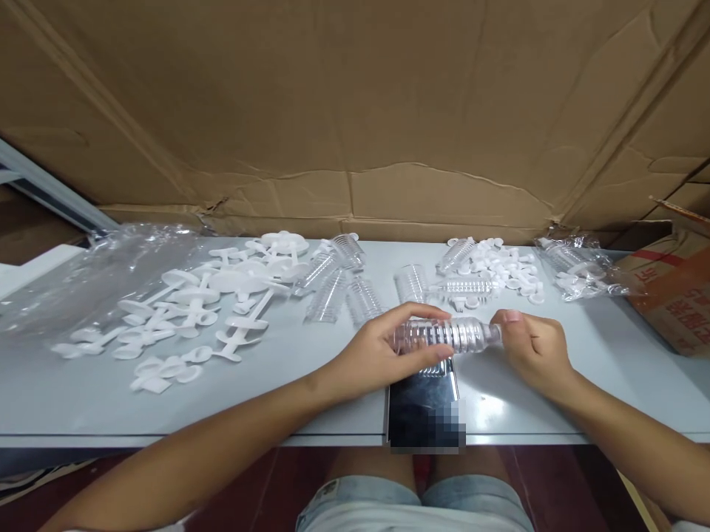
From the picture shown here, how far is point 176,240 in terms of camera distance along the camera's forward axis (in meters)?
0.521

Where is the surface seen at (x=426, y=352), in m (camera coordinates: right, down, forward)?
(0.058, 0.093, 0.181)

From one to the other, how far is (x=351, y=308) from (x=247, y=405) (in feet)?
0.541

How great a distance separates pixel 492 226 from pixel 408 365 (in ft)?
1.279

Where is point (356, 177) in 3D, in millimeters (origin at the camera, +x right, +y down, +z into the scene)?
(6, -201, 413)

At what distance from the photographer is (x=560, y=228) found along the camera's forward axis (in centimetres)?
37.6

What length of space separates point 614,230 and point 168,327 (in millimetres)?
773

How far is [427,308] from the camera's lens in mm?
207

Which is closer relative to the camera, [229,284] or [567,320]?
[567,320]

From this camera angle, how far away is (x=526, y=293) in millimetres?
320

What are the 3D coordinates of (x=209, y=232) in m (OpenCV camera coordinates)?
(-0.285, -0.090, 0.570)

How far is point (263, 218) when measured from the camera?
514 mm

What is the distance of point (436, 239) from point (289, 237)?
0.919 feet

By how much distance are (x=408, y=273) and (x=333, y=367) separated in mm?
212

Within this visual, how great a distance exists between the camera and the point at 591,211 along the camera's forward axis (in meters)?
0.332

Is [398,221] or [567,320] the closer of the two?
[567,320]

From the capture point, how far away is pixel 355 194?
43.6 cm

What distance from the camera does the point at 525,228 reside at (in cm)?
39.9

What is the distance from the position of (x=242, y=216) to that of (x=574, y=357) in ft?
2.067

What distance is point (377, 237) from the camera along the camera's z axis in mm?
483
